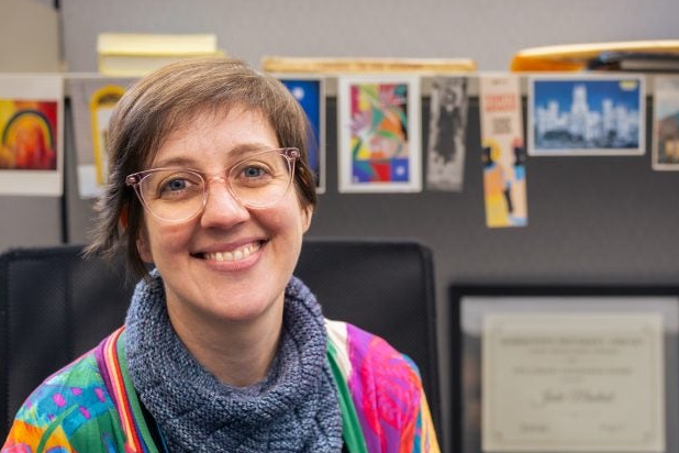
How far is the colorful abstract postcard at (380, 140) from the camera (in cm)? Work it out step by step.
Endpoints: (381, 74), (381, 192)
Physical size ≈ 16.1 cm
Apparent size = 192 - 74 = 118 px
Focal length ≈ 910 px
Distance from the camera = focal length · physical size / apparent size = 910 · 16.1 / 118 = 124.2 cm
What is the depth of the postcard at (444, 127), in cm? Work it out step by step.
Endpoints: (450, 76), (443, 191)
Physical size ≈ 16.1 cm
Apparent size = √((450 - 443)² + (191 - 76)²) = 115 px
Distance from the camera = focal length · physical size / apparent size = 910 · 16.1 / 115 = 127.4 cm
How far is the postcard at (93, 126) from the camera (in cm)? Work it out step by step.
Endpoints: (102, 75), (84, 200)
Physical size ≈ 17.2 cm
Apparent size = √((102 - 84)² + (200 - 75)²) = 126 px
Distance from the camera = focal length · physical size / apparent size = 910 · 17.2 / 126 = 124.2 cm
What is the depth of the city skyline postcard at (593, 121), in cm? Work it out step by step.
Endpoints: (527, 115), (645, 115)
Physical size ≈ 16.1 cm
Apparent size = 645 - 527 = 118 px
Distance from the camera = focal length · physical size / apparent size = 910 · 16.1 / 118 = 124.2 cm
